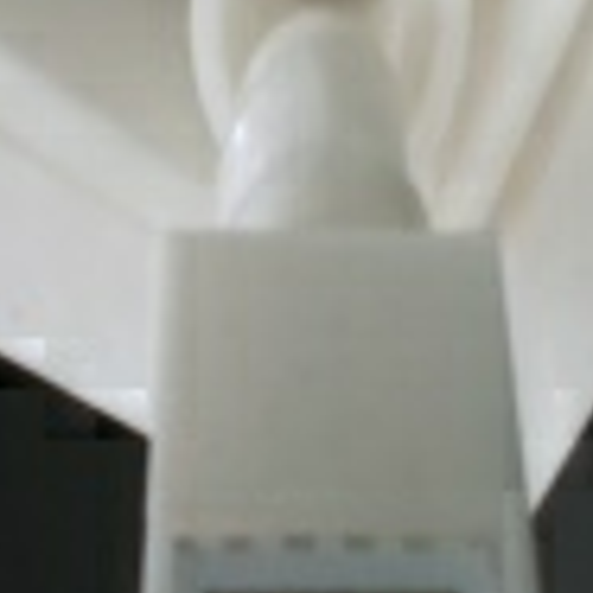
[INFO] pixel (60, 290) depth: 133 mm.
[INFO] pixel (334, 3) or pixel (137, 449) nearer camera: Pixel (334, 3).
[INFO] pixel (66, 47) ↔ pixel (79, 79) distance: 3 mm.
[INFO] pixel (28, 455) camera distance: 184 mm.
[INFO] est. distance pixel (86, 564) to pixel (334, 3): 86 mm.
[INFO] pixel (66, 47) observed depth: 126 mm.
